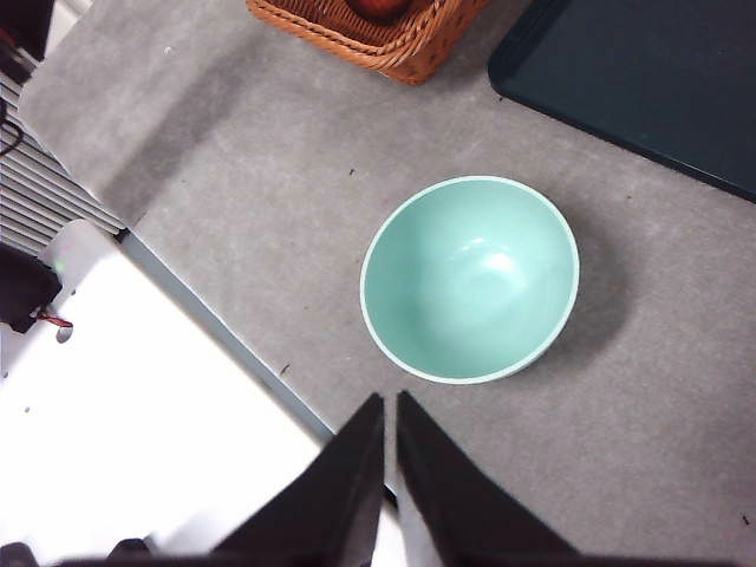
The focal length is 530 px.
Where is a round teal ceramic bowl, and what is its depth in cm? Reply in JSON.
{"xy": [470, 278], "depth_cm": 33.6}
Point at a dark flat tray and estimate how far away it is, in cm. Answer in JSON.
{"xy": [637, 71], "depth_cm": 34.8}
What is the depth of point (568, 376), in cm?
30.1
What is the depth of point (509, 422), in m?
0.30
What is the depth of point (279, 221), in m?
0.42
